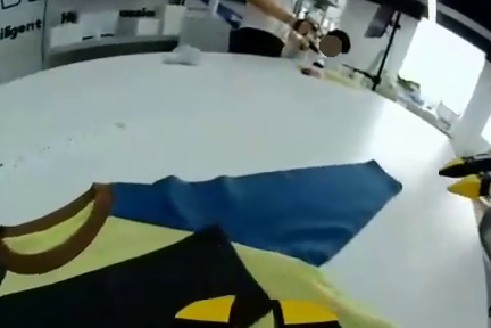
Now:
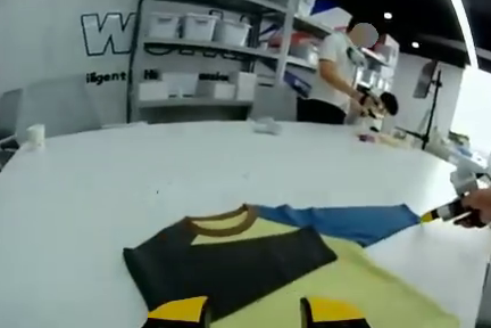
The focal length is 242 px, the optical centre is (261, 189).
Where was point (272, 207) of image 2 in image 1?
[146, 185]
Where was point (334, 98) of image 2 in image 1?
[269, 26]
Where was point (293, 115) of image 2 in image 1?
[224, 48]
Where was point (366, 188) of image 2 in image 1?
[315, 135]
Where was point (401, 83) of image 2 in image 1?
[350, 25]
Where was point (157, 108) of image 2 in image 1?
[69, 53]
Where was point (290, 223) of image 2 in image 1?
[172, 224]
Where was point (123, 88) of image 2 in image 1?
[38, 37]
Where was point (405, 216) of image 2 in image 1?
[380, 184]
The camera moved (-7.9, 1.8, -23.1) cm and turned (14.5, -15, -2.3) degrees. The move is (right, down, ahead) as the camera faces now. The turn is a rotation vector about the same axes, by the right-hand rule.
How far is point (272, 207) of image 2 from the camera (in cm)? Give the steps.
In image 1: (146, 185)
Lens distortion: too large to triangulate
Estimated depth ≈ 47.2 cm
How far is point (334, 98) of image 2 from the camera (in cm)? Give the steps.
In image 1: (269, 26)
Lens distortion: too large to triangulate
Estimated depth ≈ 155.5 cm
